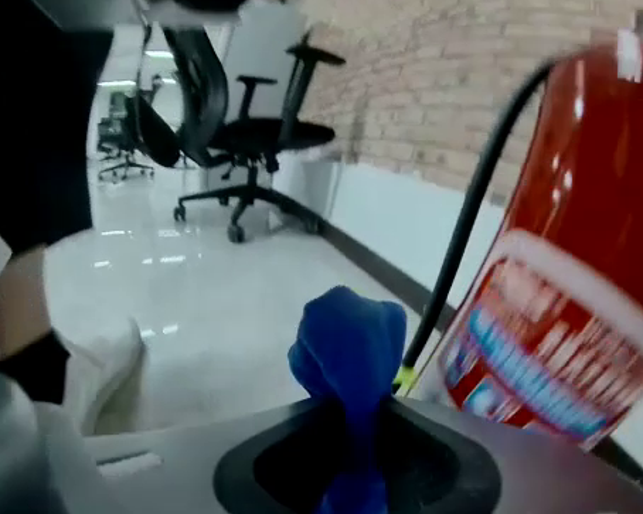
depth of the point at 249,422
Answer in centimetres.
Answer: 6.7 centimetres
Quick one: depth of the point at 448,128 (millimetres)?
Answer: 497 millimetres
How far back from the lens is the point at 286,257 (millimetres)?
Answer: 747 millimetres
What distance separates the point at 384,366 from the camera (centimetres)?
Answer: 9.4 centimetres
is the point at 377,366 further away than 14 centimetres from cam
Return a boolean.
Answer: False
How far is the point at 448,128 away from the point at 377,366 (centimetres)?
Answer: 66.3 centimetres
